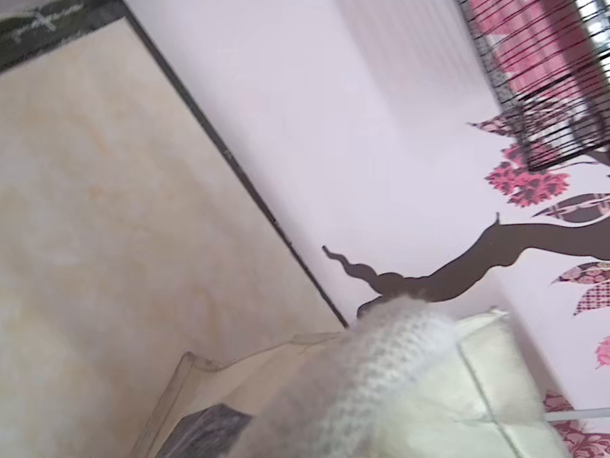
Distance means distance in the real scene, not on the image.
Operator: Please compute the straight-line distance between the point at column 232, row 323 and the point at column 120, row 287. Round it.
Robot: 6 in
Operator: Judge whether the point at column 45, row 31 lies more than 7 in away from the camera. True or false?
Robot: true
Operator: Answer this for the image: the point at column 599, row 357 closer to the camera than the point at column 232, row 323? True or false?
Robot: false
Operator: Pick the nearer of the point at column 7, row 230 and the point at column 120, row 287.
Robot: the point at column 7, row 230
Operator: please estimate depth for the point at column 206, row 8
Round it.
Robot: 22 in
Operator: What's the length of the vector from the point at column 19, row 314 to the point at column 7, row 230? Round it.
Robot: 3 in
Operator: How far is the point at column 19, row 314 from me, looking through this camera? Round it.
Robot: 13 in
